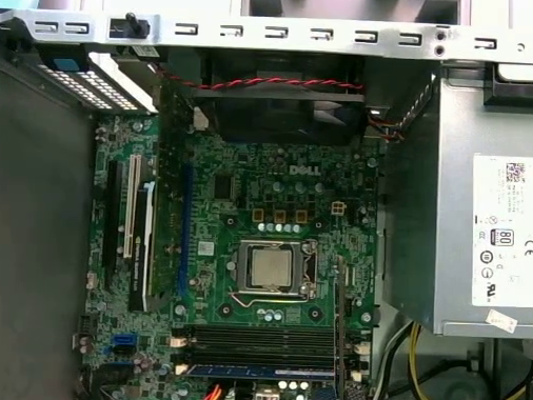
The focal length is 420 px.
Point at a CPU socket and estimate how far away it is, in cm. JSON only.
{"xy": [272, 266], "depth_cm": 34.8}
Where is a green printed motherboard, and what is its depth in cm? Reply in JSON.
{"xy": [220, 238], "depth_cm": 35.4}
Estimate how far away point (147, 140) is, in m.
0.358
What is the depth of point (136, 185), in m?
0.339
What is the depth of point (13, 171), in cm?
26.6
